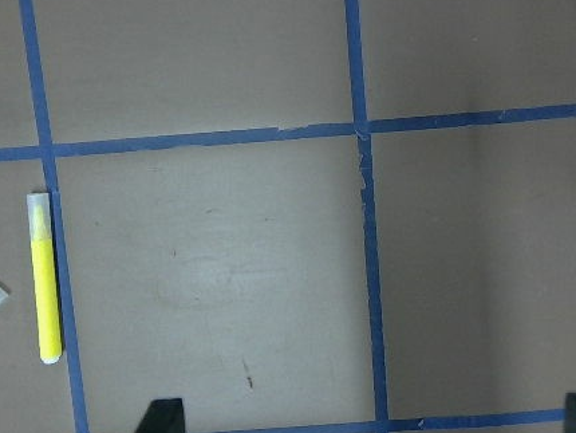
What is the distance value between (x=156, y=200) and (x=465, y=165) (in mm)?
238

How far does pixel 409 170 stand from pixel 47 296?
0.294m

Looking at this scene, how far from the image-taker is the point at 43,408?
1.702 ft

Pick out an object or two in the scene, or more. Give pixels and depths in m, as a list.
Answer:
- yellow pen [44,279]: 0.489 m

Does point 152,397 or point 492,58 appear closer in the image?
point 492,58

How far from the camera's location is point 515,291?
1.567 feet

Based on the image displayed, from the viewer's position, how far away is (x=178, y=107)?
1.541 ft

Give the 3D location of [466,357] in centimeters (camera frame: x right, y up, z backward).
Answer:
(14.1, -11.1, -48.9)

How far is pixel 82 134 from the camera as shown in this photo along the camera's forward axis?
18.83 inches

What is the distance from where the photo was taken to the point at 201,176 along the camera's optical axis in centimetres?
47.8

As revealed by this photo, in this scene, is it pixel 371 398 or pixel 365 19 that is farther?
pixel 371 398

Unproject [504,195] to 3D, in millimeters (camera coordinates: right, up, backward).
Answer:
(165, 16, -465)

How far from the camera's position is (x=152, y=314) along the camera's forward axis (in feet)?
1.639

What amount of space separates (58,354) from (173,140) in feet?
0.629

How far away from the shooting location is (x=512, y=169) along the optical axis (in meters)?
0.461

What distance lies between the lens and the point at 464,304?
0.482 m

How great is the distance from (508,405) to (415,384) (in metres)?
0.076
